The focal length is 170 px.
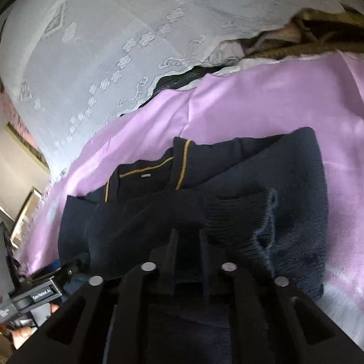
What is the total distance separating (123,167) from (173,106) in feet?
0.472

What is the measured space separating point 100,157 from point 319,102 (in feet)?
1.381

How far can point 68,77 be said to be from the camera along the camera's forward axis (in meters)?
0.471

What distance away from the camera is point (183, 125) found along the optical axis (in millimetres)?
252

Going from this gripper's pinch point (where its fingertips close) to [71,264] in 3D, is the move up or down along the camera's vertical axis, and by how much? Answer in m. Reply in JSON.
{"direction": "down", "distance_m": 0.049}

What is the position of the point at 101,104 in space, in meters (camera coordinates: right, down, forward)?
(-0.313, -0.299, 0.564)

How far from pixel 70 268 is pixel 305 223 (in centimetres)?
22.1

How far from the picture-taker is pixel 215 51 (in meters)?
0.336

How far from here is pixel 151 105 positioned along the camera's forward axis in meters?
0.358

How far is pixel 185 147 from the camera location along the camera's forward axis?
19.6 cm

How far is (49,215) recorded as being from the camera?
0.414 meters

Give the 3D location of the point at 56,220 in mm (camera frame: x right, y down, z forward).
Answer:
(-316, 90, 340)

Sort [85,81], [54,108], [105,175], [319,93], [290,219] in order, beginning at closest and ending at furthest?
[290,219] < [319,93] < [105,175] < [85,81] < [54,108]

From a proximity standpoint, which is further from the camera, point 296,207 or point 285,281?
point 296,207

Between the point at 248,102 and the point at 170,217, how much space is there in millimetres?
163

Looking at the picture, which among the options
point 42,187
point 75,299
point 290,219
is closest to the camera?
point 75,299

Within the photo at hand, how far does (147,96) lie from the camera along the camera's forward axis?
0.513 m

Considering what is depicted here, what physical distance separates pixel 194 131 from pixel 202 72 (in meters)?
0.288

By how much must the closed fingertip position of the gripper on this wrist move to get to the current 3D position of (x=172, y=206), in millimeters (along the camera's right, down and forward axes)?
(-15, -22, 23)

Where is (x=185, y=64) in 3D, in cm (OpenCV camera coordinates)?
(0.5, -32.6, 39.7)

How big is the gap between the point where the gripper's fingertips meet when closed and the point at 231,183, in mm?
53

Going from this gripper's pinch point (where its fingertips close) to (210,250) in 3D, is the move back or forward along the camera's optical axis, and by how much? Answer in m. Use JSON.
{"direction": "back", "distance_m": 0.035}

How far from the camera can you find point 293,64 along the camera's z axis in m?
0.161

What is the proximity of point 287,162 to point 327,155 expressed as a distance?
4.4 centimetres

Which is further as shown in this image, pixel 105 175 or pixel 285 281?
pixel 105 175

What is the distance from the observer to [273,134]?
146 mm
